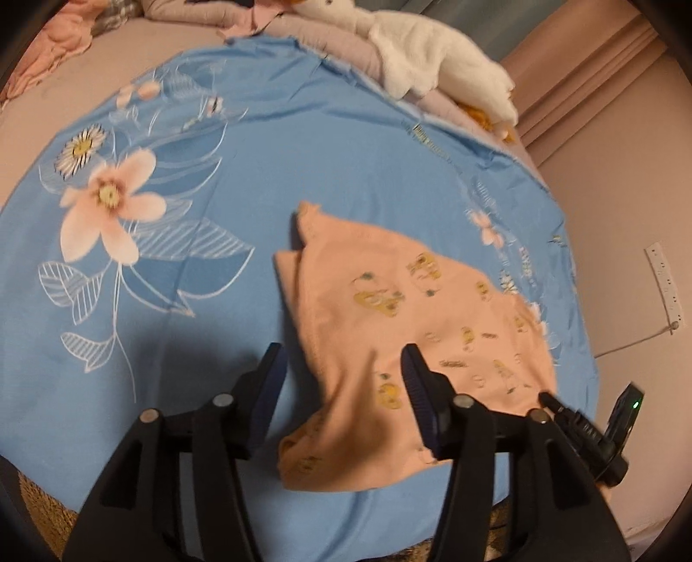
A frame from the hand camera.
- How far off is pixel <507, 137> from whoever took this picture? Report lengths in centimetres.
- 72.2 cm
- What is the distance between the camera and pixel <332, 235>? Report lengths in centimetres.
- 21.4 cm
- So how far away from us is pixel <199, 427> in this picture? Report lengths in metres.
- 0.061 m
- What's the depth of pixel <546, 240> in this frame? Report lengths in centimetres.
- 62.0 cm
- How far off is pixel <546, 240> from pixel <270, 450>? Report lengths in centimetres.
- 83.3 cm
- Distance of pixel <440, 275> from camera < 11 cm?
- No
